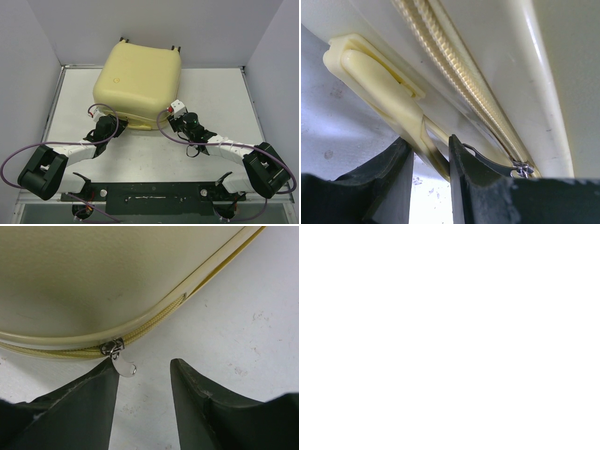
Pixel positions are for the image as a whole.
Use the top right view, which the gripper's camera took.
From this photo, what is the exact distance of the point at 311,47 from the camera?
0.419ft

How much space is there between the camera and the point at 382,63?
0.094m

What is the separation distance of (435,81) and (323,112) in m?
0.094

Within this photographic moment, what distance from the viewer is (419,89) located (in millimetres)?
111

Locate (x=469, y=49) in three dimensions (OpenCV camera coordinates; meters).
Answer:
(0.007, -0.025, 0.082)

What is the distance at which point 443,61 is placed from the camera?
0.084 m

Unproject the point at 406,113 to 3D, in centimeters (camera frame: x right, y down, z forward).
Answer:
(-2.3, 0.1, 10.2)

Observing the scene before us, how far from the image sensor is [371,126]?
170 millimetres

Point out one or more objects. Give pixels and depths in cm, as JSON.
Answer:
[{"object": "cream carry handle", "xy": [379, 88], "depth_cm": 9.0}]

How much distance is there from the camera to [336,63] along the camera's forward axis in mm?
81

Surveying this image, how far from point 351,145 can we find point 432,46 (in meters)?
0.119

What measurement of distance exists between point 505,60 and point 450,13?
2.8 cm

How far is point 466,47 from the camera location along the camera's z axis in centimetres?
8.1

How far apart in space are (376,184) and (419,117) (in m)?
0.053

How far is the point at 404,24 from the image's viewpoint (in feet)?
0.243

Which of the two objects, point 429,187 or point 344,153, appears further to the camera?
point 429,187

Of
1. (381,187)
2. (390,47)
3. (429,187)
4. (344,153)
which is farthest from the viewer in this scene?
(429,187)

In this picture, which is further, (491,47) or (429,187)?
(429,187)
